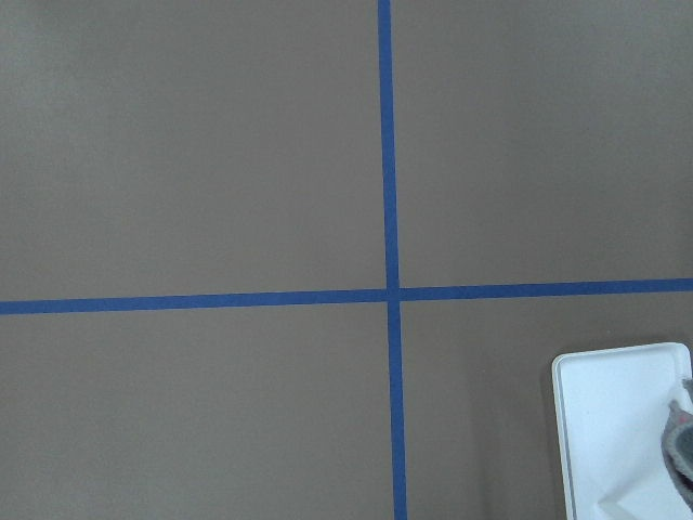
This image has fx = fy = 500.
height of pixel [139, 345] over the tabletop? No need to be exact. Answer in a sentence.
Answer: It's 0 millimetres up.
